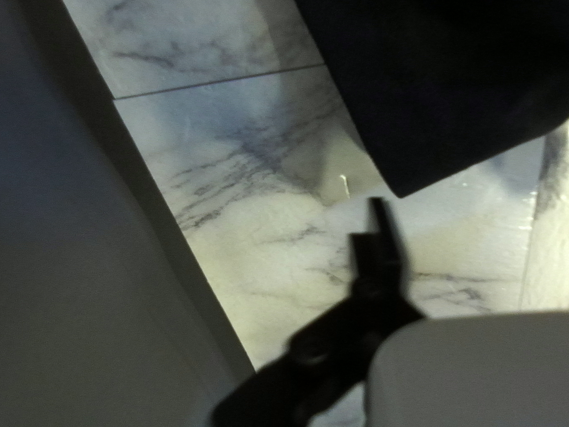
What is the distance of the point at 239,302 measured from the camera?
0.235 m

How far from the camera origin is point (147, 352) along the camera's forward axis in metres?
0.206

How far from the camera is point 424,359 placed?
0.072 meters

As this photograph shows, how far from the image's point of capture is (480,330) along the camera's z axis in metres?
0.076

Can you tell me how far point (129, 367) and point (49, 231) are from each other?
7.3 centimetres

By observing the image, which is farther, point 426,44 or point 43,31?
point 43,31

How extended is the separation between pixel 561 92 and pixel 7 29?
0.550ft

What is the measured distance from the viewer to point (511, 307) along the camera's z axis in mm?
208

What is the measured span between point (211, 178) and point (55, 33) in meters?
0.072

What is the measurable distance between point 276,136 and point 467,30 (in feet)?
0.250

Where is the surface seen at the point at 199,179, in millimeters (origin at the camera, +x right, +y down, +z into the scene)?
(-35, -14, 186)

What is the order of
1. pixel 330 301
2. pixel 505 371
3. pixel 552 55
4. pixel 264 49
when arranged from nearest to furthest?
pixel 505 371 → pixel 552 55 → pixel 264 49 → pixel 330 301

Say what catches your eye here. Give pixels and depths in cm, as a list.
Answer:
- shirt [439, 103]: 12.9 cm

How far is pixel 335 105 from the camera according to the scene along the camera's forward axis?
156 mm

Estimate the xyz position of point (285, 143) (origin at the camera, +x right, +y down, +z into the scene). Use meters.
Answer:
(0.000, -0.027, 0.169)

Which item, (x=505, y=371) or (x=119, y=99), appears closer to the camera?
(x=505, y=371)

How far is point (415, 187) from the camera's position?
148 millimetres

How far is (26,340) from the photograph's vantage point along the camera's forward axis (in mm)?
148
